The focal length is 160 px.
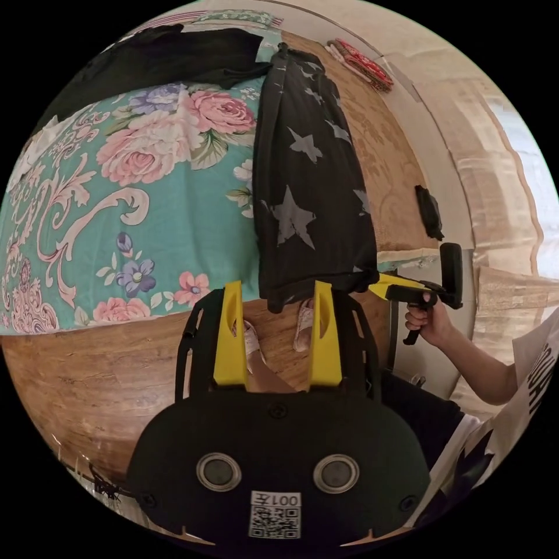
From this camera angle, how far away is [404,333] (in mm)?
1139

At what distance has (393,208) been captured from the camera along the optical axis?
1.139ft

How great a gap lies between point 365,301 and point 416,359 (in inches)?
29.88

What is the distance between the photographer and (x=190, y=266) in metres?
0.143

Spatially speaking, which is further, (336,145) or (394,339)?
(394,339)

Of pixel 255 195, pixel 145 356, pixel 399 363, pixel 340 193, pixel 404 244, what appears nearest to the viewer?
pixel 255 195

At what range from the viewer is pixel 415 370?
1035mm

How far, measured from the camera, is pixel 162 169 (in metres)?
0.118

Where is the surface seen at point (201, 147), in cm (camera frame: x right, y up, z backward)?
(-9.3, 16.0, -13.6)

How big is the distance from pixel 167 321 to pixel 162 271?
55.0cm

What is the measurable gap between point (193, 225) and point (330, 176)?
21.8cm

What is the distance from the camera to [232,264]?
16.3 cm

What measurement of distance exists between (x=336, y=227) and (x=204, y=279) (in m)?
0.191

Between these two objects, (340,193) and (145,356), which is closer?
(340,193)

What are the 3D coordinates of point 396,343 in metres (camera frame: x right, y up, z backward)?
(1.040, -0.528, -1.220)

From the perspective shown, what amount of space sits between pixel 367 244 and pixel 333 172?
0.136 m

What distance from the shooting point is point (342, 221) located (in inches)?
9.15

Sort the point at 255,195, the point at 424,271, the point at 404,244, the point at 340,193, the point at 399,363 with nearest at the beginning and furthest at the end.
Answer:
the point at 255,195
the point at 340,193
the point at 404,244
the point at 424,271
the point at 399,363

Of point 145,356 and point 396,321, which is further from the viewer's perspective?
point 396,321

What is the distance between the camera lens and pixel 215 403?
4.7cm

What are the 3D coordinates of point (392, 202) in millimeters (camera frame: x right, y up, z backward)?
(298, 221, -351)

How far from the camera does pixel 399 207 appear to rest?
0.369 m
